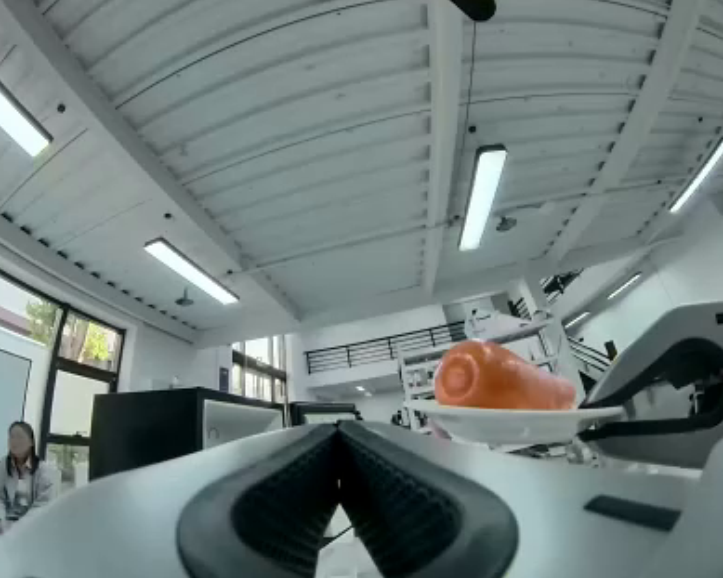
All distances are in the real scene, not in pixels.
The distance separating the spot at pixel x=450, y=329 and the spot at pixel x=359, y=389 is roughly 1.9 m.
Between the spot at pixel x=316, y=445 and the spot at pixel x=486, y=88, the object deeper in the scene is the spot at pixel x=486, y=88.
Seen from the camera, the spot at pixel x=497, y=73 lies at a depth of 1.5 m.
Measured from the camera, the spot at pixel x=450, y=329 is 4.5 m away.
